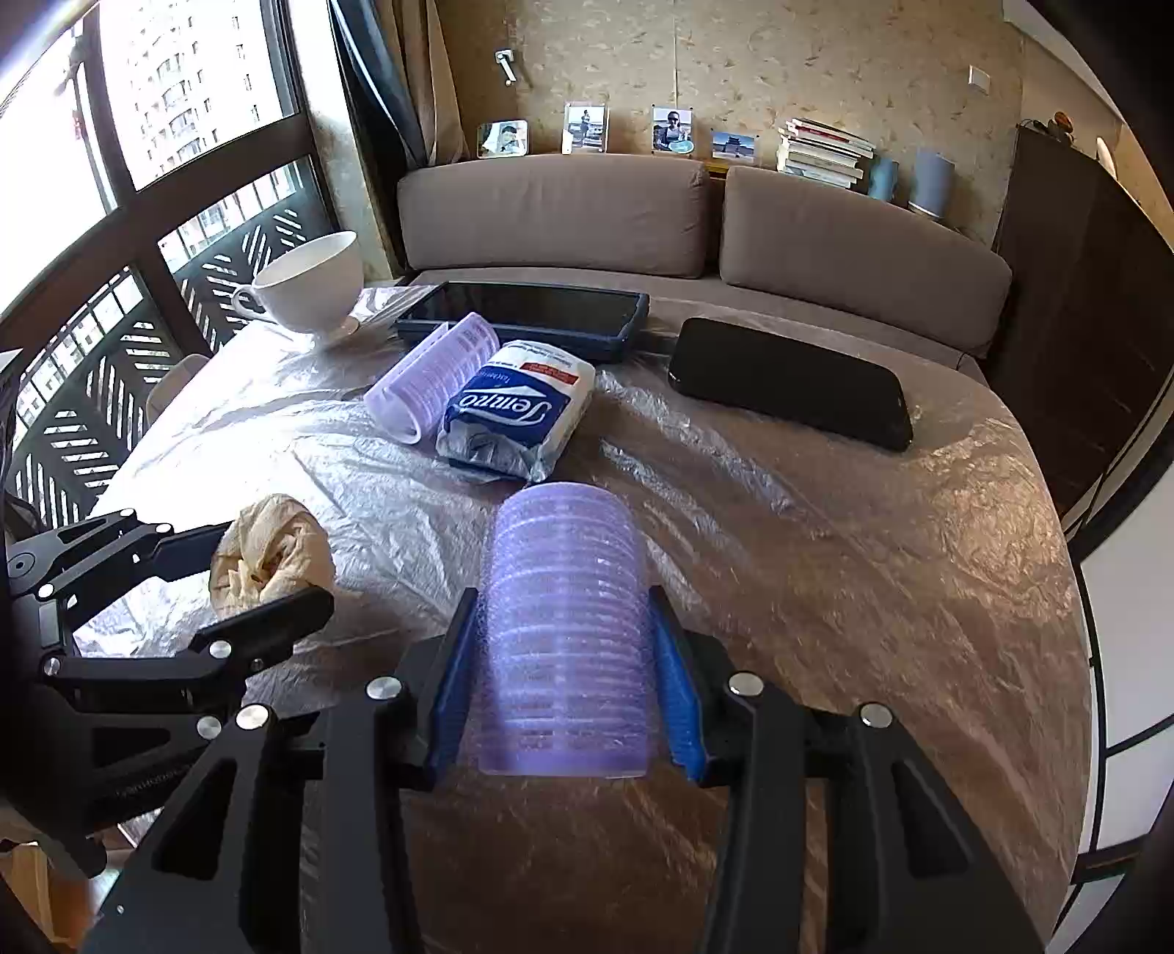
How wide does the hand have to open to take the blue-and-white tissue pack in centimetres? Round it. 5
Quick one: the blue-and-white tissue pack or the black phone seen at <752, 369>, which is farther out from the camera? black phone
